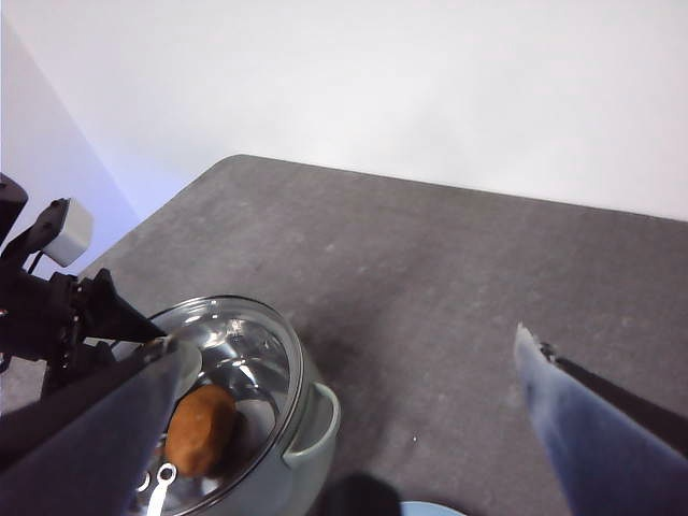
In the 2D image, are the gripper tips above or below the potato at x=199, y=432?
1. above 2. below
1
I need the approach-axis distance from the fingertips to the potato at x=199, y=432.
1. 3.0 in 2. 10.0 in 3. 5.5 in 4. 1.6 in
2
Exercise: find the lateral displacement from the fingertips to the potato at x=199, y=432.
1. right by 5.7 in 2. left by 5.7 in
2
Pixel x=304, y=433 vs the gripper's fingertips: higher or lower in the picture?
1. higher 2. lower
2
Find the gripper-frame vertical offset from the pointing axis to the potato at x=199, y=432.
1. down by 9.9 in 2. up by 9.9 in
1
